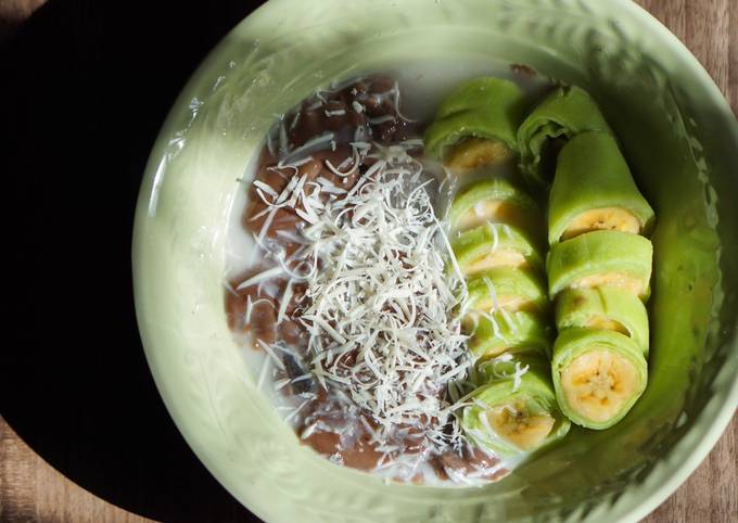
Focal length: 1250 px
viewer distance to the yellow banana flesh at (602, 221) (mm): 484
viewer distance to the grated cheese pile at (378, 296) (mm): 485
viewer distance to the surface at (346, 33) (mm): 489
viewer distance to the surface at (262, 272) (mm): 493
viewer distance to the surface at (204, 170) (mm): 484
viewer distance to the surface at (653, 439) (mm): 467
